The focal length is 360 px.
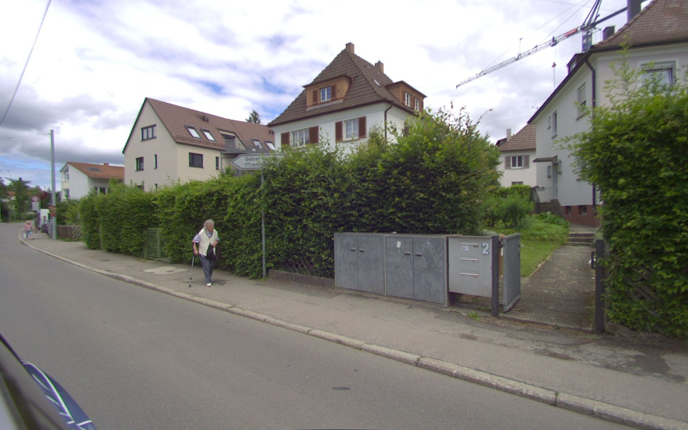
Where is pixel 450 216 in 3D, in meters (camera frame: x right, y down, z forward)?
(1.89, 0.04, 6.02)

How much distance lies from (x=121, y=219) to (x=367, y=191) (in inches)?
497

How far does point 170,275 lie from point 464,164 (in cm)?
799

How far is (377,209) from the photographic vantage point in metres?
7.06

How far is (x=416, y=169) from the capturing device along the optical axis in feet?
21.0

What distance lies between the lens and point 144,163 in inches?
1406

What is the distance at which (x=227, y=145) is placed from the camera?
37.0m

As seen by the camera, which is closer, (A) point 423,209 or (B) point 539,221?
(A) point 423,209

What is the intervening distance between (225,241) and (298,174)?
9.75ft

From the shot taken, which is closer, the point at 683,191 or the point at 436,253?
the point at 683,191

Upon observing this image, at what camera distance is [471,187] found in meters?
6.12

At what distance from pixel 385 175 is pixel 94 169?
64532 millimetres

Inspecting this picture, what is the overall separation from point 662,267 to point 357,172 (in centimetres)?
501

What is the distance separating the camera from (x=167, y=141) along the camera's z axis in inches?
1317

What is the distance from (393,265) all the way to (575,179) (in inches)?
620

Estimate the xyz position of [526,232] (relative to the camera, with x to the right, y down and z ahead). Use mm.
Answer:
(7143, 703, 13591)

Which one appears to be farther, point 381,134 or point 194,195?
point 194,195

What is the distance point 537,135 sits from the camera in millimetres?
25258

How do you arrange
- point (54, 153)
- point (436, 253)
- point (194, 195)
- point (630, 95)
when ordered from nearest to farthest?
point (630, 95), point (436, 253), point (194, 195), point (54, 153)

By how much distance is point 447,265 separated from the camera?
5.57 m

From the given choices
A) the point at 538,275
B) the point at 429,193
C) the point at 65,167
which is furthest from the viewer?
the point at 65,167

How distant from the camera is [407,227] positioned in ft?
21.9

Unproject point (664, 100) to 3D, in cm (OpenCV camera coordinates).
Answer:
(358, -121, 392)
